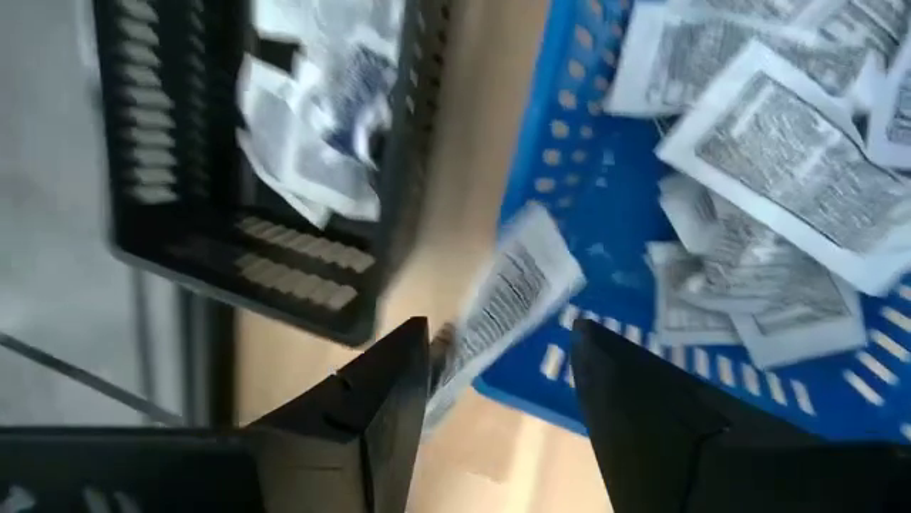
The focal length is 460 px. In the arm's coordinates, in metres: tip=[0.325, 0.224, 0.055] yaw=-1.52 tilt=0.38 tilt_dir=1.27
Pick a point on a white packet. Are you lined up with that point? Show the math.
White packet: at (763, 141)
Going straight down, the gripper lands at: (547, 281)
Offset right in the image ≈ 0.055 m
Offset up in the image ≈ 0.046 m
Image right, in the arm's axes = (cos(yaw), sin(yaw)) = (cos(-1.52), sin(-1.52)) = (0.051, -0.999)
Image up, in the arm's axes = (-sin(yaw), cos(yaw)) = (0.999, 0.051)
Move = offset right * image right + offset up * image up = 0.055 * (0.051, -0.999) + 0.046 * (0.999, 0.051) = (0.049, -0.053) m
New position = tip + move = (0.325, 0.224) + (0.049, -0.053) = (0.374, 0.171) m
Length of the move = sqrt(0.049^2 + (-0.053)^2) = 0.072 m
Lined up (within 0.02 m)? 0.072 >= 0.02, so no
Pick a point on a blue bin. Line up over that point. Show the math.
Blue bin: at (590, 171)
Going straight down, the gripper lands at: (547, 281)
Offset right in the image ≈ 0.013 m
Offset up in the image ≈ 0.038 m
Image right, in the arm's axes = (cos(yaw), sin(yaw)) = (cos(-1.52), sin(-1.52)) = (0.051, -0.999)
Image up, in the arm's axes = (-sin(yaw), cos(yaw)) = (0.999, 0.051)
Move = offset right * image right + offset up * image up = 0.013 * (0.051, -0.999) + 0.038 * (0.999, 0.051) = (0.039, -0.011) m
New position = tip + move = (0.325, 0.224) + (0.039, -0.011) = (0.364, 0.213) m
Length of the move = sqrt(0.039^2 + (-0.011)^2) = 0.041 m
Already lined up (within 0.02 m)? 0.041 >= 0.02, so no
